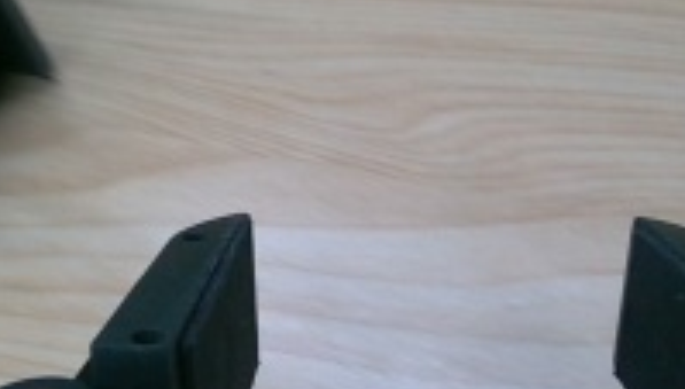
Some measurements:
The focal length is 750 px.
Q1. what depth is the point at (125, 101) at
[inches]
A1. Approximately 8.7 in

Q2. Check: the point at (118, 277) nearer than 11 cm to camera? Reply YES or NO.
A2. NO

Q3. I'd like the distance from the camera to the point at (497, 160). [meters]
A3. Approximately 0.183 m

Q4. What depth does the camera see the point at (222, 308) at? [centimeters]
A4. Approximately 8.4 cm

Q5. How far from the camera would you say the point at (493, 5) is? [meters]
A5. Approximately 0.221 m

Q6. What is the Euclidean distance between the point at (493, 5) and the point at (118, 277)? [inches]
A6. Approximately 5.1 in

